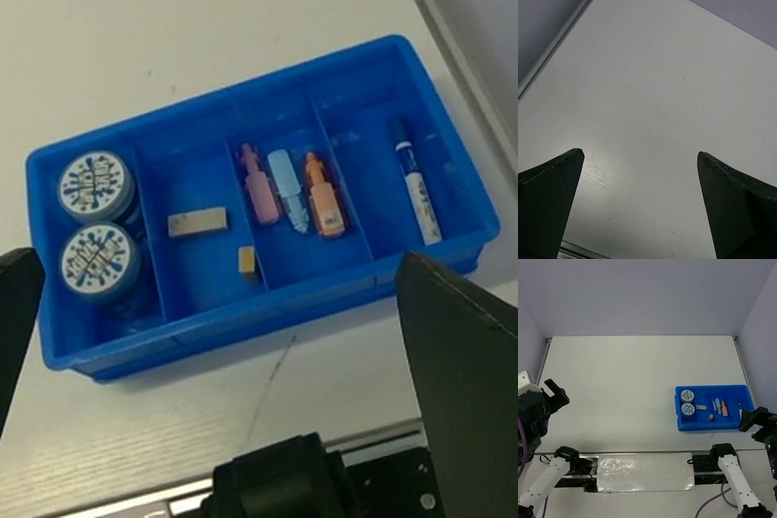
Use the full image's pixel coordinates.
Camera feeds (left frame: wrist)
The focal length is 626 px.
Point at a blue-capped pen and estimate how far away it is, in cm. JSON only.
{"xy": [412, 180], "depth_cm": 53.9}
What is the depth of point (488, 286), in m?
0.51
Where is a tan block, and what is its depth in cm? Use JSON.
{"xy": [245, 261], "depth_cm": 51.9}
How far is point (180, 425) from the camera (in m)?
0.50
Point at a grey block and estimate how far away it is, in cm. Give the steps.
Location: (198, 223)
Opposite edges: (169, 226), (225, 217)
Size in pixels = sqrt((225 - 169)^2 + (226 - 217)^2) = 57 px
True size ≈ 5.2 cm
Depth = focal length * true size / size in pixels = 626 * 5.2 / 57 = 57.1 cm
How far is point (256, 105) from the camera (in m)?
0.55
